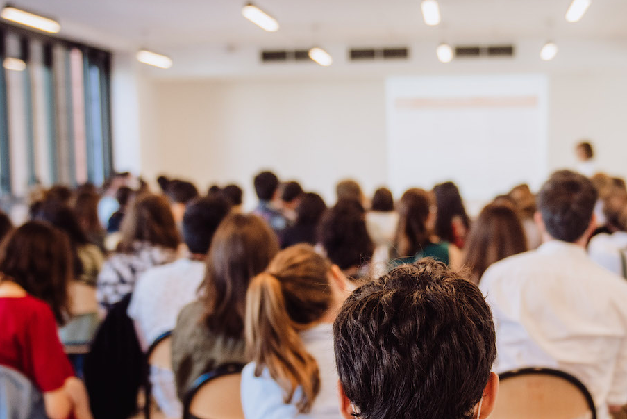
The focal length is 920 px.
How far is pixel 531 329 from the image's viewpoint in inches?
106

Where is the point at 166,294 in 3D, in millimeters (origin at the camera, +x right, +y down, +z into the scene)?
(-572, 341, 3683)

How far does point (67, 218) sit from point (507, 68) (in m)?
10.4

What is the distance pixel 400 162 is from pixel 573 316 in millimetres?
12333

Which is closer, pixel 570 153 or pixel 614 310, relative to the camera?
pixel 614 310

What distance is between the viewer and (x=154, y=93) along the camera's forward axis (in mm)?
15473

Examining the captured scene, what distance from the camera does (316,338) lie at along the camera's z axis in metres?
2.38

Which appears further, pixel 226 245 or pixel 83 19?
pixel 83 19

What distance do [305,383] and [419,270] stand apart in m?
1.29

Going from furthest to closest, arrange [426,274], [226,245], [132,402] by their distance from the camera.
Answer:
[132,402]
[226,245]
[426,274]

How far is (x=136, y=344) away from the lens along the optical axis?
3.79 meters

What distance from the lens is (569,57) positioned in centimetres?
1372

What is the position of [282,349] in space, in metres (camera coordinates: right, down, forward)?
(-0.08, 0.35, 2.30)

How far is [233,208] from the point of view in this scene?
552 cm

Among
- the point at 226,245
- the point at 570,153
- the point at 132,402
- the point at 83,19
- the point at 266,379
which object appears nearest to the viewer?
the point at 266,379

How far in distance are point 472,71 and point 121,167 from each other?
5.56 metres

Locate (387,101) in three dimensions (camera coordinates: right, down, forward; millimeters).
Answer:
(1216, -1712, 15048)

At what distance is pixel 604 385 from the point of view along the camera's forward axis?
2.73m

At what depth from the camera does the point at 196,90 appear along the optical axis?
1555cm

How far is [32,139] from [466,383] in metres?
11.8

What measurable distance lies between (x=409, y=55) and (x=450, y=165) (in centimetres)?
185

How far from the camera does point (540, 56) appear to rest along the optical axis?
13.7 metres
